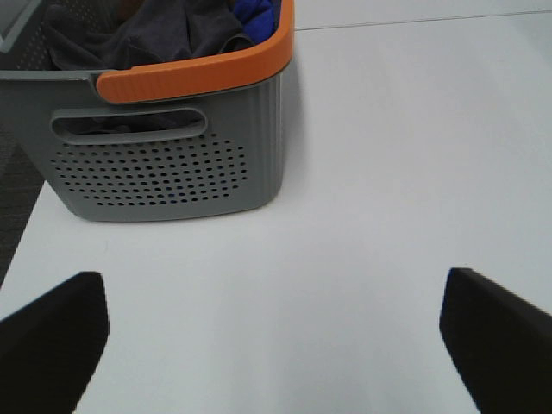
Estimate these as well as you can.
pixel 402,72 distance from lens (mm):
607
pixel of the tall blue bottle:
Tall blue bottle not visible.
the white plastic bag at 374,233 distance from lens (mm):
Not found.
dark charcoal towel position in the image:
165,35
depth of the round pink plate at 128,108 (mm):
Not visible.
